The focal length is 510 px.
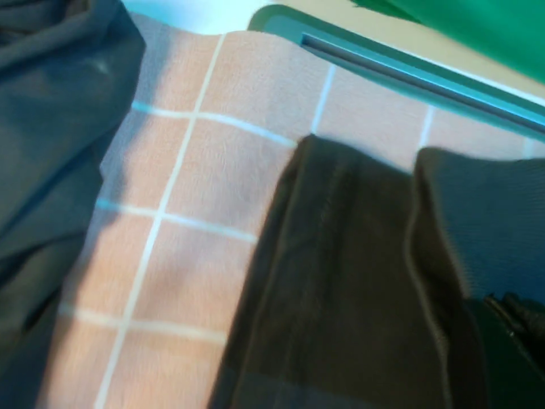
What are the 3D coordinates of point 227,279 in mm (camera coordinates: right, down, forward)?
(-16, 27, 186)

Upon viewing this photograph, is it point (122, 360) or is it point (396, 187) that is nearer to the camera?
point (122, 360)

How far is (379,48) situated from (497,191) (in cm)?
7.5

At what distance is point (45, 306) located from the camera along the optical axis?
0.169 m

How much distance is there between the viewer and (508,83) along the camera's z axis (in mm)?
216

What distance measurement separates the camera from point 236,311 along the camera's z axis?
0.599ft

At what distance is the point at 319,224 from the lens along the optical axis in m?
0.191

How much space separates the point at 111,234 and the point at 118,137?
0.115ft

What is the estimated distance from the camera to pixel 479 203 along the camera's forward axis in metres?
0.170

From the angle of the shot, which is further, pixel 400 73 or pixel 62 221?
pixel 400 73

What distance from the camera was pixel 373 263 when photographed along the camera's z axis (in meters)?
0.192

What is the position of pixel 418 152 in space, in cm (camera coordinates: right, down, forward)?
(5.5, -2.0, 19.1)

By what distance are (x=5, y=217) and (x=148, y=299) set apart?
51 mm

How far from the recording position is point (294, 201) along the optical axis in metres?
0.189

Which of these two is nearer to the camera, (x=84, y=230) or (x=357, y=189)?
(x=84, y=230)

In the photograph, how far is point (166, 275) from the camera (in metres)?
0.181

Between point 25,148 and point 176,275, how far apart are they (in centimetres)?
6.3

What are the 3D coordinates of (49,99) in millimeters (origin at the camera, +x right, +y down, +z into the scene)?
(-71, -33, 169)

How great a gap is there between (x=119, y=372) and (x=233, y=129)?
3.67 inches

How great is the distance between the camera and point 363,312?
0.189 m
